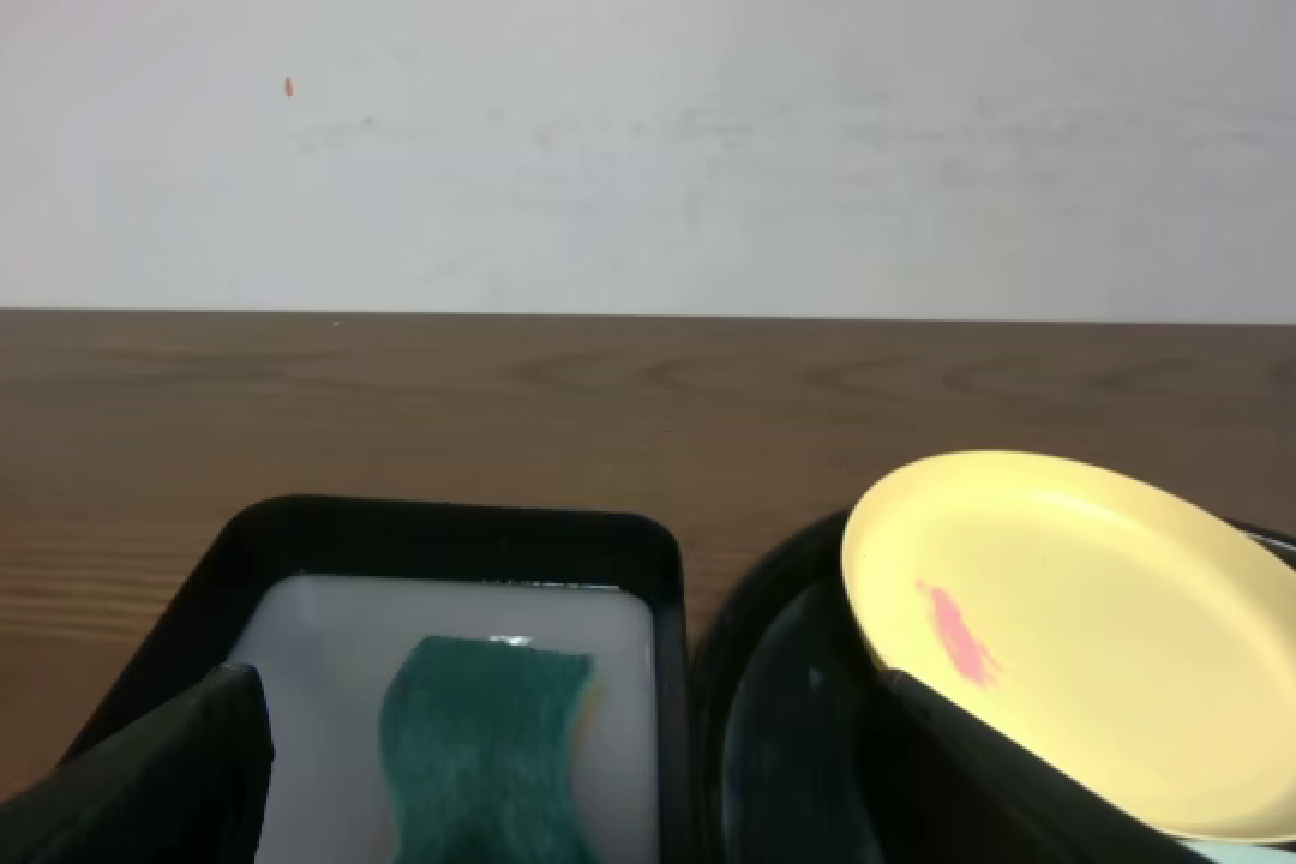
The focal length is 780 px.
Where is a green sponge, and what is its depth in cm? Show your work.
Pixel: (481, 704)
Opposite edges: (380, 749), (570, 749)
Size in the image = 570 - 380 = 190 px
Physical size ≈ 6.0 cm
Distance from the camera = focal length * physical size / size in the image = 780 * 6.0 / 190 = 24.6 cm
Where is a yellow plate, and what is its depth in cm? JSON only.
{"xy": [1057, 591], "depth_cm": 33.1}
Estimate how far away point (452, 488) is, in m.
0.416
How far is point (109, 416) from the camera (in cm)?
47.5
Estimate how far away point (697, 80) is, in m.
0.526
